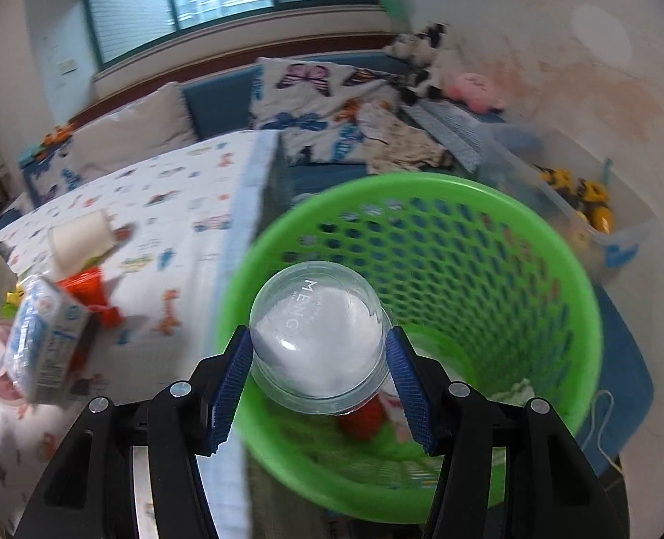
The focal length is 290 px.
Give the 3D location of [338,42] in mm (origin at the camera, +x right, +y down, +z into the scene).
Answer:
(46, -1130, 1142)

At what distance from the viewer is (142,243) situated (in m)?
0.297

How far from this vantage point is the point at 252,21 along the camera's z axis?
124.8cm

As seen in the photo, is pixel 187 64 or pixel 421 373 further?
pixel 187 64

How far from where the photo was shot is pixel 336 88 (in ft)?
3.139

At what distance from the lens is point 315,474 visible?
0.119 metres

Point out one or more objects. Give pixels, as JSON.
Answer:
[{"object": "clear plastic cup", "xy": [317, 336]}, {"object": "green mesh basket", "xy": [483, 255]}, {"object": "blue-white carton", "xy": [46, 346]}]

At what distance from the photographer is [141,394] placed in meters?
0.173

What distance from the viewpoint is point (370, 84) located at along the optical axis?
3.166 ft

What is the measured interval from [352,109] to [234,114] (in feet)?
1.611

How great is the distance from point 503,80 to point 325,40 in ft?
2.942

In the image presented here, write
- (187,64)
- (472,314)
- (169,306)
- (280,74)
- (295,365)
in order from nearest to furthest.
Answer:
(295,365), (169,306), (472,314), (280,74), (187,64)

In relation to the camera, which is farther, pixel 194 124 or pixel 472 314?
pixel 194 124

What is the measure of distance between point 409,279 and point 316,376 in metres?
0.252

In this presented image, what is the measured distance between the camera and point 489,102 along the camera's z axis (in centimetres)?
76.7

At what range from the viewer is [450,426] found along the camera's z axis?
6.6 cm

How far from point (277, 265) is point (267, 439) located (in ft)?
0.475

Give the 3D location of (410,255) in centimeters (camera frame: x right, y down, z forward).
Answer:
(8.6, -1.5, 31.4)
